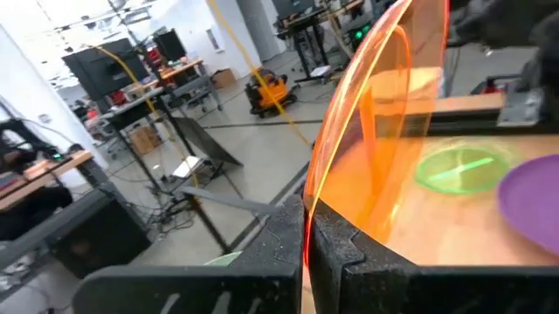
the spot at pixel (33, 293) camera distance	2.18 m.
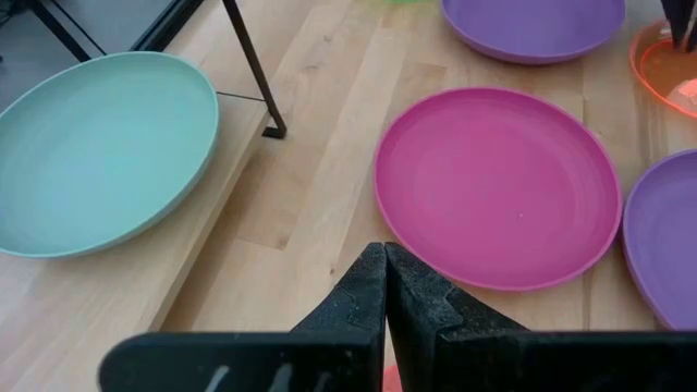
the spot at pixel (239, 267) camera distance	0.29 m.
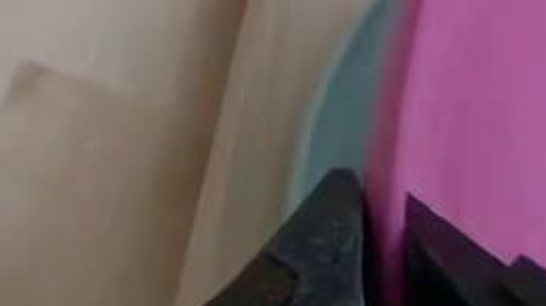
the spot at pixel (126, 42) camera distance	0.21 m.
